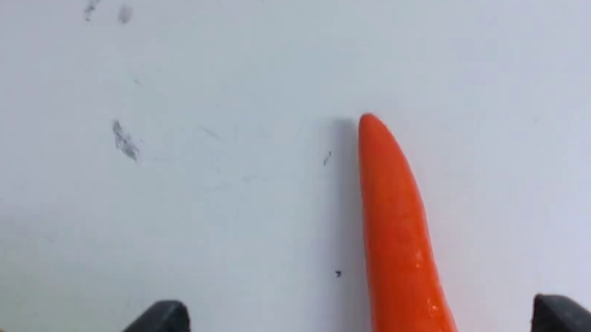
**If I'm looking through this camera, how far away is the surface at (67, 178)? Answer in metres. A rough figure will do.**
0.30 m.

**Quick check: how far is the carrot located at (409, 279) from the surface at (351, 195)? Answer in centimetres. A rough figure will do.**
5 cm.

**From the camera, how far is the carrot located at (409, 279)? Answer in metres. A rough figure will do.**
0.25 m.

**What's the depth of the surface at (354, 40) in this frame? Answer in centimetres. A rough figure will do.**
29 cm.

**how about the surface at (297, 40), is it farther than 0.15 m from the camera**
Yes.

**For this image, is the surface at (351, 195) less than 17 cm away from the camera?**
No.

